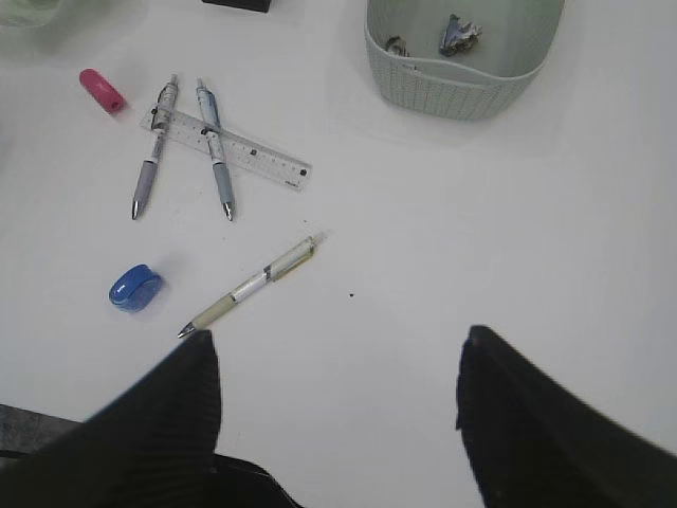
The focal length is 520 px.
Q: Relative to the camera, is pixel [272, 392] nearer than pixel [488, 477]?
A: no
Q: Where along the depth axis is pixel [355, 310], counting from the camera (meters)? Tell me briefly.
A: 0.449 meters from the camera.
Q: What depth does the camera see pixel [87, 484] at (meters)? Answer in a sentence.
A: That's 0.064 meters.
